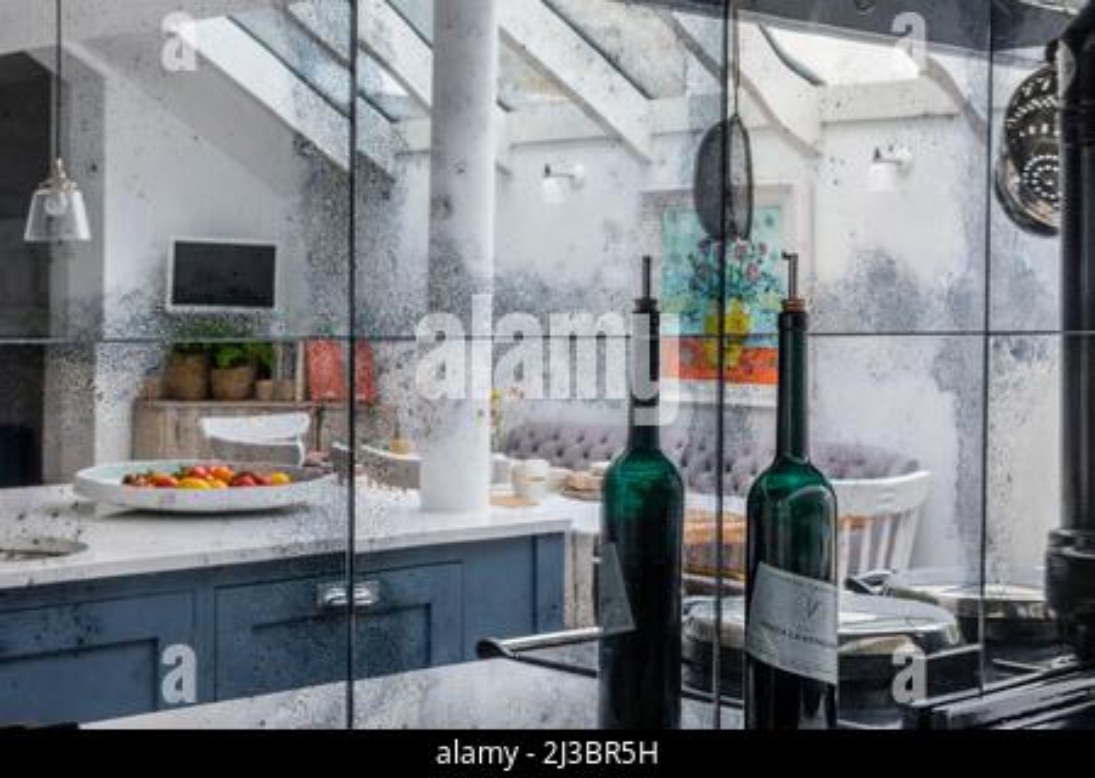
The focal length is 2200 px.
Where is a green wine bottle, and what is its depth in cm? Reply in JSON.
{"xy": [789, 562], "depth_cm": 162.2}
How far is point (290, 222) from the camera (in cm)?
186.1
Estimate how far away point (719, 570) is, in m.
2.017
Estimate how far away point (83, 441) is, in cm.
176.1
